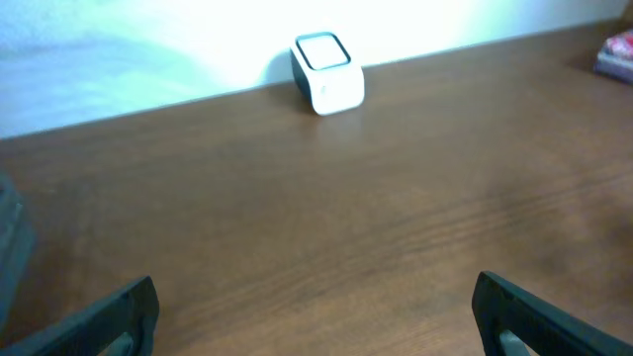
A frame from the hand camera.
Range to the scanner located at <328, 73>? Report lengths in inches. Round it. 19 in
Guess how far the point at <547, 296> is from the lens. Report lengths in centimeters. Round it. 28 cm
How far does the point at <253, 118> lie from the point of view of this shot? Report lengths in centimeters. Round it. 51 cm
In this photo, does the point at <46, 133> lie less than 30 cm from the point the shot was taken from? No
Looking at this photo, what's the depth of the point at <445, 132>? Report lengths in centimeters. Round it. 47 cm
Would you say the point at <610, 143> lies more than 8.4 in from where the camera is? Yes
